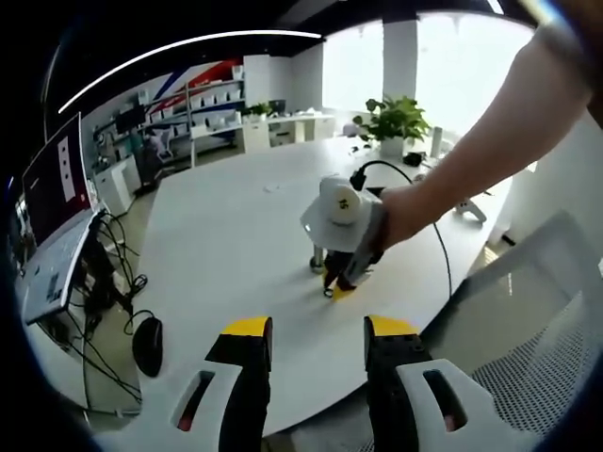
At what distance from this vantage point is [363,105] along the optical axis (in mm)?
2994

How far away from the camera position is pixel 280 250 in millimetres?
419

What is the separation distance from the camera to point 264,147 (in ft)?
9.497

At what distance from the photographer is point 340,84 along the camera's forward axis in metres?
3.189

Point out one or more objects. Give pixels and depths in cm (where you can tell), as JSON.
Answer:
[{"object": "potted plant", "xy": [394, 119], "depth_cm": 82.9}, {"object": "large white rounded counter", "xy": [236, 226], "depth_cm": 49.1}, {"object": "monitor", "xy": [61, 179]}]

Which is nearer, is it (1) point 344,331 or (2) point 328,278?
(1) point 344,331

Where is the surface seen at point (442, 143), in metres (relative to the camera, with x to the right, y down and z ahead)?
(0.999, -0.669, 1.214)

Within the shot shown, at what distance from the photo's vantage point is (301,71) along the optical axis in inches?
155.84

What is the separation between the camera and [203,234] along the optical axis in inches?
18.23

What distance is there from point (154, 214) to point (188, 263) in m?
0.377

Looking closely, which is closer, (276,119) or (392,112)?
(392,112)

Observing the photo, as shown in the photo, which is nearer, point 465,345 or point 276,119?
point 465,345

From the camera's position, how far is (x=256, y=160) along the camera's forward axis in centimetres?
95.0

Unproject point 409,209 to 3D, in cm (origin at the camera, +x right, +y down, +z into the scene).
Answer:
(10.9, -2.3, 20.9)

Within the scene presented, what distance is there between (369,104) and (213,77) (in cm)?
535.2

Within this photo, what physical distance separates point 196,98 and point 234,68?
127.8cm

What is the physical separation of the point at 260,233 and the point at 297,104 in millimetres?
5325

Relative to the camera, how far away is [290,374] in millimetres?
218
